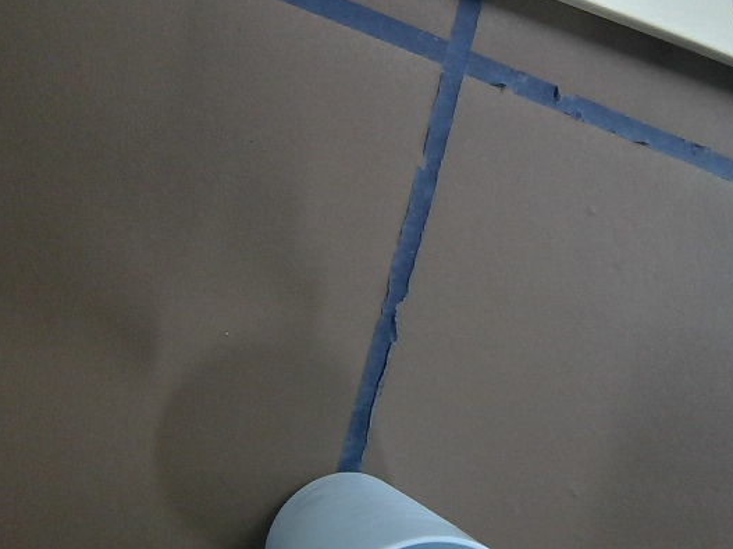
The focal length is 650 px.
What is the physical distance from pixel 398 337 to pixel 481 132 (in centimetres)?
9.0

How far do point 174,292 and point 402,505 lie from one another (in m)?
0.106

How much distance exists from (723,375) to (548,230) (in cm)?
12.4

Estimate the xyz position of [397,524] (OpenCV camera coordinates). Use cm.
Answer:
(0.9, 7.3, 18.9)

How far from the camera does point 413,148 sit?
0.253 m

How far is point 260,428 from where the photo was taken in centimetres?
24.1

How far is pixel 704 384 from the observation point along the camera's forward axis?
30.5 cm

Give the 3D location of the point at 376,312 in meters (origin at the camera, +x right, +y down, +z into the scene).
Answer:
(0.004, 0.015, 0.252)

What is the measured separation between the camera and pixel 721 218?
30.2cm

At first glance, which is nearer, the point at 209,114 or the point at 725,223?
the point at 209,114

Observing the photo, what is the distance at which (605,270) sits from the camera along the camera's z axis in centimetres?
28.4

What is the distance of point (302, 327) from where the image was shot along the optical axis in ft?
0.799

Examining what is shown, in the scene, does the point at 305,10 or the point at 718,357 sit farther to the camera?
the point at 718,357

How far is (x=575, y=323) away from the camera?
0.920 ft

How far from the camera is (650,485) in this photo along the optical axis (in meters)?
0.298

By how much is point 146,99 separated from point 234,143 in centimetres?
3.2

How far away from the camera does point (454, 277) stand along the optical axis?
26.1 cm

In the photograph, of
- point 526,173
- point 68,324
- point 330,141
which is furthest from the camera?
point 526,173

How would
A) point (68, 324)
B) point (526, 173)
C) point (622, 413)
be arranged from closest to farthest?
point (68, 324) < point (526, 173) < point (622, 413)

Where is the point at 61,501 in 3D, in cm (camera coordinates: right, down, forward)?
(-10.2, 7.6, 22.2)

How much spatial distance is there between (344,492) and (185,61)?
6.26 inches

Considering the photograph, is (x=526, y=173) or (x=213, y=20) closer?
(x=213, y=20)

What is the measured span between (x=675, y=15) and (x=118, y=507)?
0.306m
